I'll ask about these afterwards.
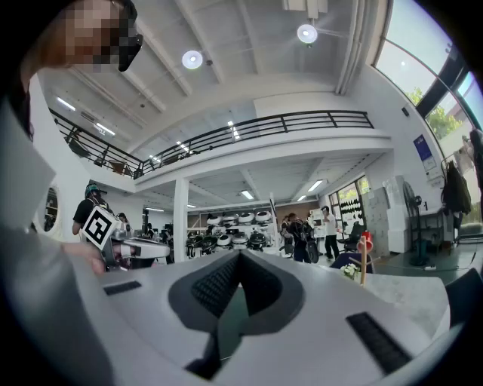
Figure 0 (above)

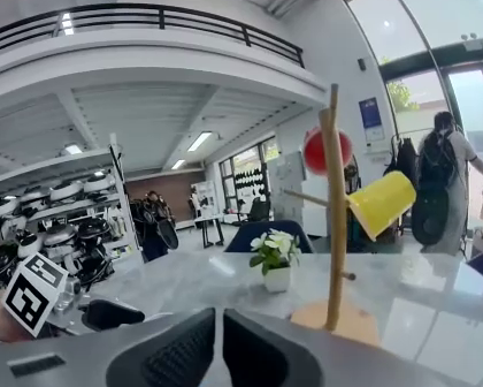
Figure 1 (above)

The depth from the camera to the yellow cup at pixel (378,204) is 18 cm.
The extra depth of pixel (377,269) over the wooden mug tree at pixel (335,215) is 18 cm.
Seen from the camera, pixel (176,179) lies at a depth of 589 cm.
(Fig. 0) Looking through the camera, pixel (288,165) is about 288 cm away.
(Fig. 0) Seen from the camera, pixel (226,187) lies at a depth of 425 cm.
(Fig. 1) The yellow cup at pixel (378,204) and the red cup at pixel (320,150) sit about 10 cm from each other.
